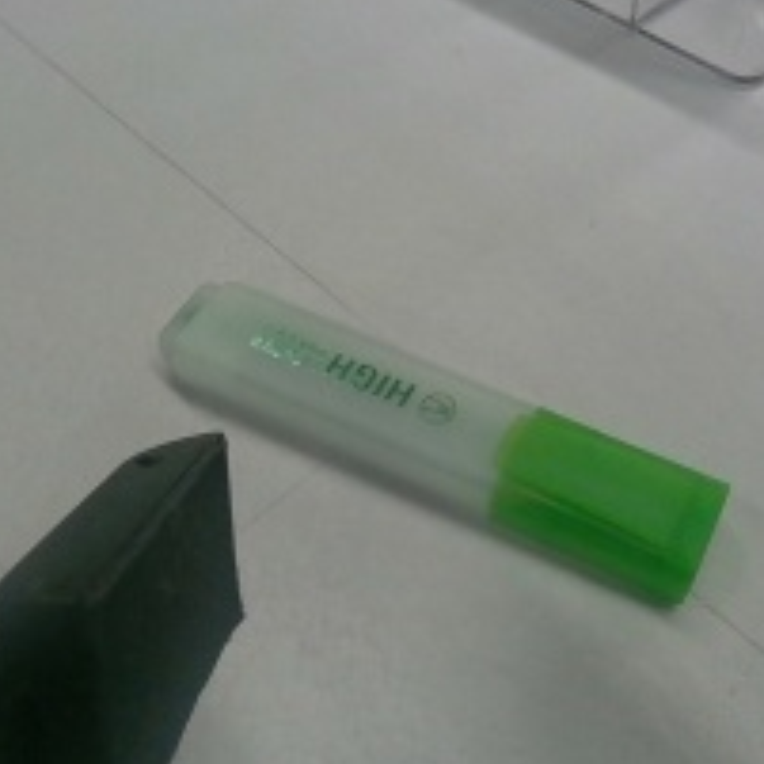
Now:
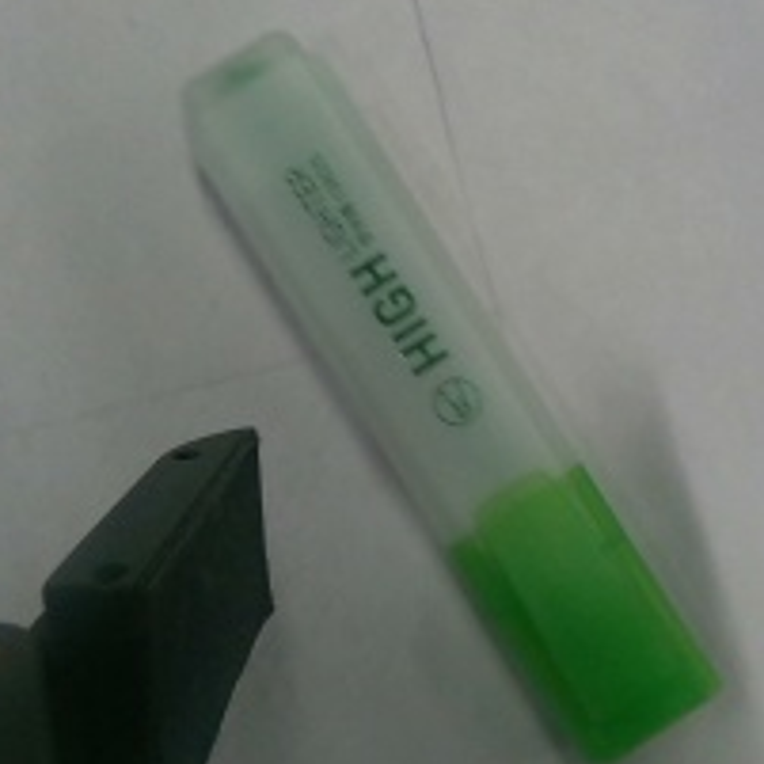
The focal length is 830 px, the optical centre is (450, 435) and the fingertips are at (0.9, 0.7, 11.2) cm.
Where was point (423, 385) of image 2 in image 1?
[409, 410]
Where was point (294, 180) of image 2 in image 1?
[258, 343]
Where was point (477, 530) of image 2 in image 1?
[502, 475]
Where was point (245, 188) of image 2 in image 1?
[224, 363]
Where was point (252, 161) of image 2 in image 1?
[223, 347]
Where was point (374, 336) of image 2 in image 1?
[358, 399]
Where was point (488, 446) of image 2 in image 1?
[477, 424]
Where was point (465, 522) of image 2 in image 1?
[488, 475]
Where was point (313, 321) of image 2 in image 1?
[309, 414]
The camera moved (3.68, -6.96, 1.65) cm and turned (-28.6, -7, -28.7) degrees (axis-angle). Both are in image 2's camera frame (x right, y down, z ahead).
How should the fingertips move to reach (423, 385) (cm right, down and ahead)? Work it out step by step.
Same point in image 1: (409, 410)
Lens distortion: small
Without the rotation = (409, 410) rotated by (28.6, 7, 28.7) degrees = (645, -24)
Shift in y = -24 - 385 = -409 px
Pixels from centre = -24 - 435 = -459 px
Depth = (focal length * move down - pixels from centre * move ahead) / shift = (830 * (-6.96) - (-459) * 1.65) / (-409) = (-5776.8 - (-757.35)) / (-409) = -5019.45 / (-409) = 12.3 cm
Right of the camera = (x - centre x) * depth / focal length = (423 - 450) * 12.3 / 830 = -0.4 cm
Down from the camera = (y - centre y) * depth / focal length = (385 - 435) * 12.3 / 830 = -0.7 cm
From the fingertips = (right, down, depth) - fingertips = (-0.4, -0.7, 12.3) - (0.9, 0.7, 11.2) = (-1.3, -1.4, 1.1) cm
Is that point where the fingertips would close? maybe
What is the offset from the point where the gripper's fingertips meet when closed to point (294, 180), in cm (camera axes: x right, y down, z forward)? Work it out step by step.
Same point in image 1: (258, 343)
Lens distortion: small
Without the rotation = (258, 343) rotated by (28.6, 7, 28.7) degrees = (529, -200)
Shift in y = -200 - 180 = -380 px
Pixels from centre = -200 - 435 = -635 px
Depth = (focal length * move down - pixels from centre * move ahead) / shift = (830 * (-6.96) - (-635) * 1.65) / (-380) = (-5776.8 - (-1047.75)) / (-380) = -4729.05 / (-380) = 12.4 cm
Right of the camera = (x - centre x) * depth / focal length = (294 - 450) * 12.4 / 830 = -2.3 cm
Down from the camera = (y - centre y) * depth / focal length = (180 - 435) * 12.4 / 830 = -3.8 cm
From the fingertips = (right, down, depth) - fingertips = (-2.3, -3.8, 12.4) - (0.9, 0.7, 11.2) = (-3.2, -4.5, 1.2) cm
Is that point where the fingertips would close? no
